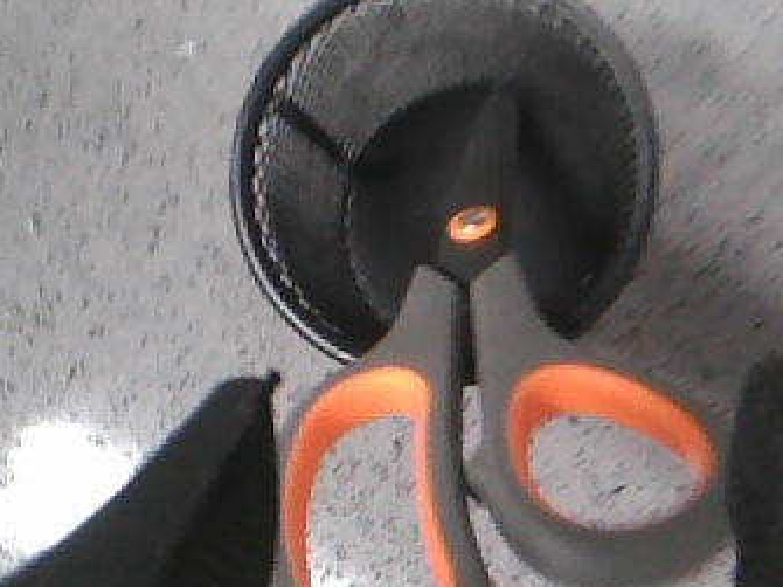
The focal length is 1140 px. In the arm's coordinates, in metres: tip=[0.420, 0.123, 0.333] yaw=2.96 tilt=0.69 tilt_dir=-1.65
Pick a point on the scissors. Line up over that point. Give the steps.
Scissors: pixel (468, 312)
Spot straight below the gripper: (549, 475)
Offset right in the picture ≈ -0.016 m
Offset up in the picture ≈ 0.031 m
Picture right, in the arm's axes = (cos(yaw), sin(yaw)) = (cos(2.96), sin(2.96)) = (-0.984, 0.181)
Picture up, in the arm's axes = (-sin(yaw), cos(yaw)) = (-0.181, -0.984)
Move = offset right × picture right + offset up × picture up = -0.016 × (-0.984, 0.181) + 0.031 × (-0.181, -0.984) = (0.010, -0.033) m
Goal = tip + move = (0.420, 0.123) + (0.010, -0.033) = (0.430, 0.090) m
Distance to move = √(0.010² + (-0.033)²) = 0.034 m
Lined up before moving (within 0.02 m)? 0.034 ≥ 0.02, so no
